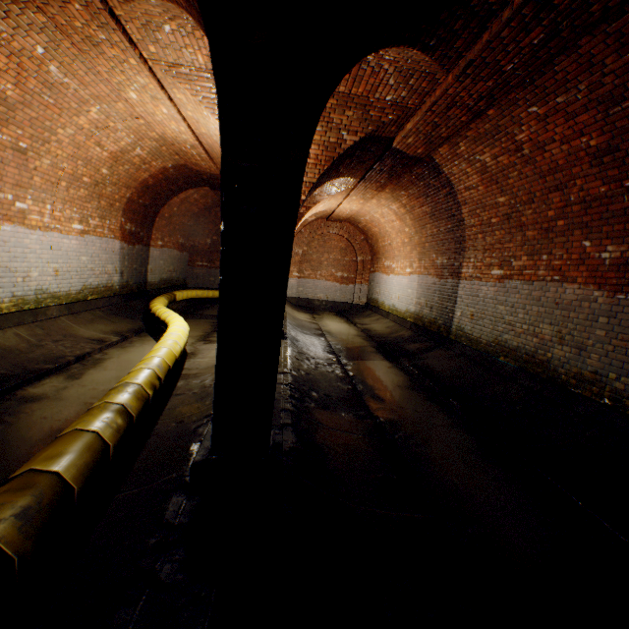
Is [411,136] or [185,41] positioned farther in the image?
[411,136]

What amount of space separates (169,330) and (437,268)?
24.8 ft

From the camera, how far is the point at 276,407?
3678 millimetres

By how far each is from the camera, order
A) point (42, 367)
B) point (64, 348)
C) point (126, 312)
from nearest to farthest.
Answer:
point (42, 367) < point (64, 348) < point (126, 312)

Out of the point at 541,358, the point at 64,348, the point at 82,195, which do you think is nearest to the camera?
the point at 541,358

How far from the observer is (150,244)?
37.9 ft

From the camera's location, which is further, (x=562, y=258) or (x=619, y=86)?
(x=562, y=258)

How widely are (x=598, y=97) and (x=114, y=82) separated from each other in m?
6.86

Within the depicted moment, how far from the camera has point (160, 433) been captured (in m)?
3.35

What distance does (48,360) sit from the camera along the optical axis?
5.26 m

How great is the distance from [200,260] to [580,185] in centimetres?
1526

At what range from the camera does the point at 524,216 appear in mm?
5926

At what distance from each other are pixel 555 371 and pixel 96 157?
399 inches

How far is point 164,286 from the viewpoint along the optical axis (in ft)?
43.9

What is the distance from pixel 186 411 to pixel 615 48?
20.1ft

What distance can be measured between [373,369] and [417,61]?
5598mm

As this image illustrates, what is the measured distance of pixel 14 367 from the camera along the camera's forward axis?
189 inches

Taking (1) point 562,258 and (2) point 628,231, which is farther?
(1) point 562,258

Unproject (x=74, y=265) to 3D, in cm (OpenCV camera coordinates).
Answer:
(-574, -116, 751)

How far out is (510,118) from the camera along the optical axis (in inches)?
189

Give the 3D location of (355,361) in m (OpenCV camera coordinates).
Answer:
(1.02, 1.16, 7.84)

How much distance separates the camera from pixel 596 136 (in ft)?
13.6

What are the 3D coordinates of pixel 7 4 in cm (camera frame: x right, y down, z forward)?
(-357, -360, 365)
